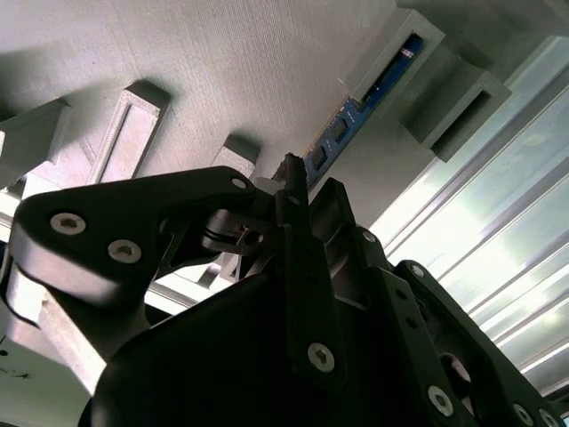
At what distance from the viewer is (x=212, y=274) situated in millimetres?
225

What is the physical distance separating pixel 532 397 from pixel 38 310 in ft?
0.38

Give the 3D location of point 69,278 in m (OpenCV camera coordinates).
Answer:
(-0.041, 0.013, 0.068)

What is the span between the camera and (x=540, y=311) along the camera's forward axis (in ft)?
0.76

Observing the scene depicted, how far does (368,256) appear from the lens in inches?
4.50

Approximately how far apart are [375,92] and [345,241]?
58 millimetres

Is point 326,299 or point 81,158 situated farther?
point 81,158

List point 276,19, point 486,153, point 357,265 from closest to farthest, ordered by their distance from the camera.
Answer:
point 357,265
point 276,19
point 486,153

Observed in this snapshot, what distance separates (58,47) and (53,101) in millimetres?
24

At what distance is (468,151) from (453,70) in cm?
4.6

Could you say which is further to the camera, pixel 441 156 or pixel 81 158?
pixel 81 158

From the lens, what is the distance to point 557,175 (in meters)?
0.18

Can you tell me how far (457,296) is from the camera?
22.7 centimetres

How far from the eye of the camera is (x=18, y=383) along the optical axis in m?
1.54

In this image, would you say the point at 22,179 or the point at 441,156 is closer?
the point at 441,156

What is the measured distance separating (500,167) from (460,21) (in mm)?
78

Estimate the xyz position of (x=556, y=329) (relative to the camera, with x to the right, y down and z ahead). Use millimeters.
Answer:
(189, 82, 241)

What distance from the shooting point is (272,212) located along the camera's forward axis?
0.388 ft

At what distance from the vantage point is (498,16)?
0.456 ft

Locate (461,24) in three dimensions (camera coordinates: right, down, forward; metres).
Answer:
(0.072, -0.075, 0.141)

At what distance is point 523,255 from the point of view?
8.21 inches

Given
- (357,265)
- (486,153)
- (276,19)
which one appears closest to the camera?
(357,265)

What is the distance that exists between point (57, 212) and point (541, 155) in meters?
0.21
